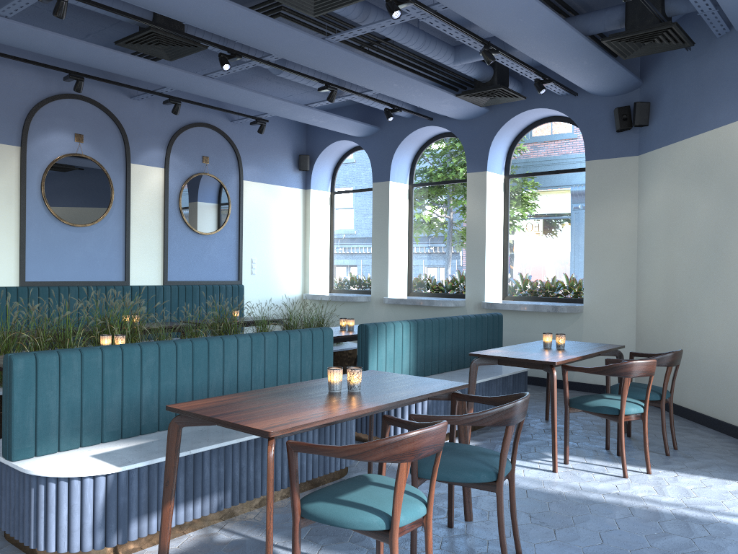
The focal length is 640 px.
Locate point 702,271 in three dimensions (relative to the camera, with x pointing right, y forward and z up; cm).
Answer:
(307, 589, 5)

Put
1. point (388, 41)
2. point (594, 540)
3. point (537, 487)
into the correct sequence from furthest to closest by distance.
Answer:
point (388, 41)
point (537, 487)
point (594, 540)

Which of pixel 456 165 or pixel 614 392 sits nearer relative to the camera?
pixel 614 392

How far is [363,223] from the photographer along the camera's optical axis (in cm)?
1024

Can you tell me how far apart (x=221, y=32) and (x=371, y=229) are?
5.02m

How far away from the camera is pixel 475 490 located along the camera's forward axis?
4.00 m

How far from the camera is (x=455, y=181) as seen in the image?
29.9 ft

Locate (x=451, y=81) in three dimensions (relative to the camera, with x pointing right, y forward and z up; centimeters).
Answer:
(105, 816, 250)

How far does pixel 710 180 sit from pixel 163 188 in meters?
6.34

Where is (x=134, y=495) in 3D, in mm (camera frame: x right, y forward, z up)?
(-1104, 3008, -1026)

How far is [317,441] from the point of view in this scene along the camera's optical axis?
13.0 ft

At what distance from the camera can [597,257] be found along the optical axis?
735 cm

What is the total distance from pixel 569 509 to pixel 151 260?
6237 mm

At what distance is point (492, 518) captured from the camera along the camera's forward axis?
355cm

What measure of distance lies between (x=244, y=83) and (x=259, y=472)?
641 centimetres

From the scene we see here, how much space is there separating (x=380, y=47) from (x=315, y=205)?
360 centimetres

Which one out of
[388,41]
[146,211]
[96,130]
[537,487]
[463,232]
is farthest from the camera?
[463,232]

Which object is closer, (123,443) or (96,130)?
(123,443)

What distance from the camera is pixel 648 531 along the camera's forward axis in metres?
3.40

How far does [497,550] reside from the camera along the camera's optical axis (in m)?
3.15

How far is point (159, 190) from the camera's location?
8.33m

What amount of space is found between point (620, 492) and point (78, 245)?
250 inches

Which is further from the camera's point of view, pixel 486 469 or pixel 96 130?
pixel 96 130
